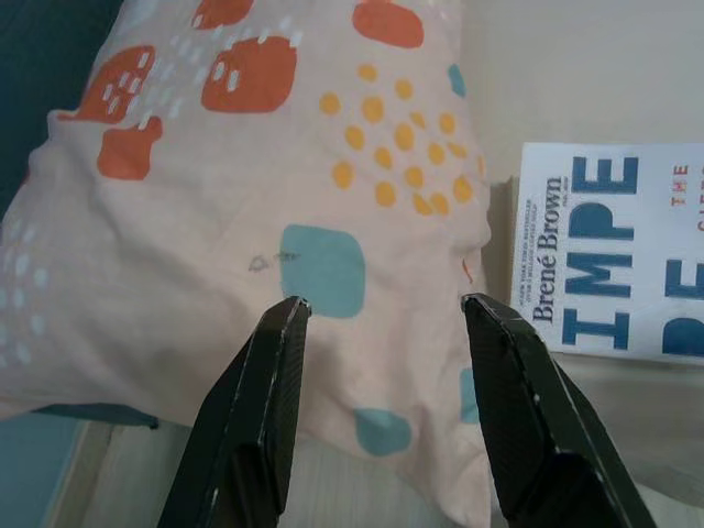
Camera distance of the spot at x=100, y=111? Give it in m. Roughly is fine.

Around 0.31 meters.

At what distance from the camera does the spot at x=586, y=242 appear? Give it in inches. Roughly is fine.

Around 12 inches.

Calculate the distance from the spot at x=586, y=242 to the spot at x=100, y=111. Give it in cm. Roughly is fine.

Around 35 centimeters.

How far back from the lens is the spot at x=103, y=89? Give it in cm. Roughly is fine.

Around 33 centimeters.

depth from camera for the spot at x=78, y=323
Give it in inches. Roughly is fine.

Around 11 inches.

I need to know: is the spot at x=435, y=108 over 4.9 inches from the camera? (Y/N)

Y.

